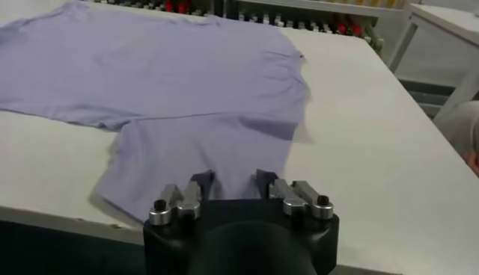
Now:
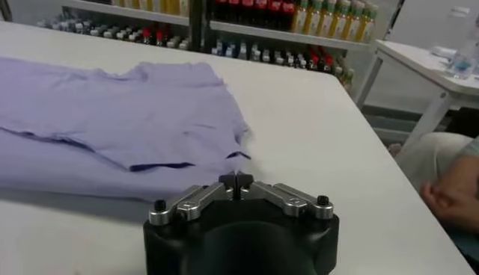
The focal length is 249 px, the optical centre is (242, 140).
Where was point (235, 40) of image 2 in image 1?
[257, 12]
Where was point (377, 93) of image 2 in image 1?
[408, 66]
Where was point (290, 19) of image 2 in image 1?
out of view
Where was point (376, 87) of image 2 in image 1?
[407, 60]
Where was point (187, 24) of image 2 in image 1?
out of view
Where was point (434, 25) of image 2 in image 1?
out of view
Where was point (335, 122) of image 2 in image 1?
[365, 82]
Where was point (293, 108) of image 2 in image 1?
[320, 68]
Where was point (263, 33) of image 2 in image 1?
[287, 1]
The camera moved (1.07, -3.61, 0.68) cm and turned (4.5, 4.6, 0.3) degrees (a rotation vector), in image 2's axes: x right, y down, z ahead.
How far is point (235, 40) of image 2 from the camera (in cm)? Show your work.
Same point in image 1: (257, 12)
Lens distortion: small
Without the rotation = (257, 12) rotated by (-4.5, -4.6, -0.3) degrees = (236, 36)
Shift in y = 36 − 40 = -4 px, too small to triangulate
Depth by eye ≈ 157.9 cm
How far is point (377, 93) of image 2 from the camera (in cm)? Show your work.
Same point in image 1: (408, 66)
Lens distortion: small
Without the rotation = (408, 66) rotated by (-4.5, -4.6, -0.3) degrees = (377, 89)
Shift in y = 89 − 93 = -4 px, too small to triangulate
Depth by eye ≈ 217.8 cm
